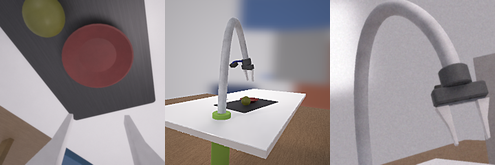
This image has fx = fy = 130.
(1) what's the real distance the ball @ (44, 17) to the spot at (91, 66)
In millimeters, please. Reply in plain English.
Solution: They're about 144 mm apart.
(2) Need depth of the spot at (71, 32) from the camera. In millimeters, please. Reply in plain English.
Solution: Roughly 258 mm from the viewpoint.
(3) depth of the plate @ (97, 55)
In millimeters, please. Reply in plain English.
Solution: It's about 280 mm away.
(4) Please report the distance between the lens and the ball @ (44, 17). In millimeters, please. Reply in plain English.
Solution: Its depth is about 189 mm.
